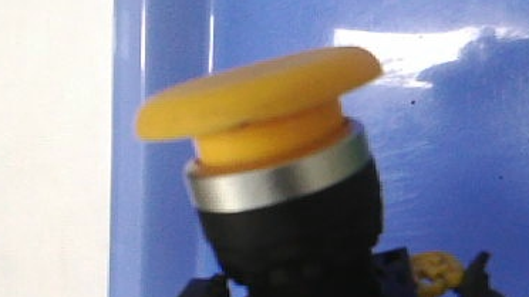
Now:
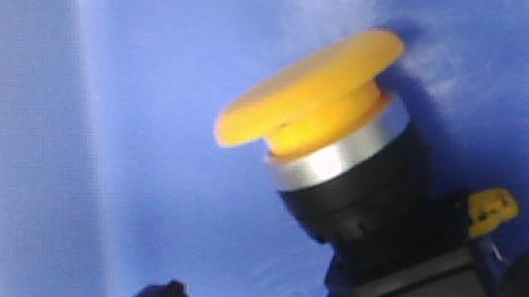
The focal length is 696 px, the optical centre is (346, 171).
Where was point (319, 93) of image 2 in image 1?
moved
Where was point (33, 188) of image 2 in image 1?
hidden
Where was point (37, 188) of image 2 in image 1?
hidden
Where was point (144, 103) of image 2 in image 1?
hidden
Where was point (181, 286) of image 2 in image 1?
on the gripper
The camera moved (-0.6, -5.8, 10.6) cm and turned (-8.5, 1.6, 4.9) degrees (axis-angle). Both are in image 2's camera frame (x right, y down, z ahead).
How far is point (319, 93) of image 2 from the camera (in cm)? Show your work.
Match in image 1: it moved, so can't triangulate
Estimated depth ≈ 11.5 cm
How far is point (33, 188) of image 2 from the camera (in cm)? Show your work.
Match in image 1: hidden, so can't triangulate
Estimated depth ≈ 15.7 cm
